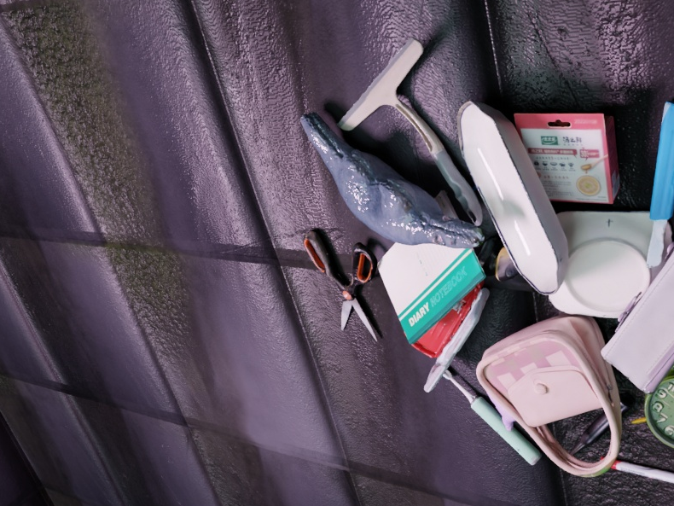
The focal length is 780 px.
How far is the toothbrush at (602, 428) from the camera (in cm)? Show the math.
Opposite edges: (632, 395), (572, 455)
Actual size parallel to the image plane: about 13.2 cm
Size in the image = sqrt((632 - 572)^2 + (455 - 395)^2) = 85 px
Depth = focal length * actual size / size in the image = 780 * 13.2 / 85 = 121.1 cm
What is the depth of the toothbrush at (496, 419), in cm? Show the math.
Opposite edges: (444, 371), (538, 461)
Actual size parallel to the image plane: about 21.8 cm
Size in the image = sqrt((538 - 444)^2 + (461 - 371)^2) = 130 px
Depth = focal length * actual size / size in the image = 780 * 21.8 / 130 = 130.8 cm
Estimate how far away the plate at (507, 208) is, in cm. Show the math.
Opposite edges: (467, 101), (556, 291)
Actual size parallel to the image plane: about 26.8 cm
Size in the image = sqrt((556 - 467)^2 + (291 - 101)^2) = 210 px
Depth = focal length * actual size / size in the image = 780 * 26.8 / 210 = 99.5 cm
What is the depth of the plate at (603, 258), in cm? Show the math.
Opposite edges: (552, 305), (668, 224)
Actual size parallel to the image plane: about 18.5 cm
Size in the image = sqrt((668 - 552)^2 + (305 - 224)^2) = 141 px
Depth = focal length * actual size / size in the image = 780 * 18.5 / 141 = 102.3 cm
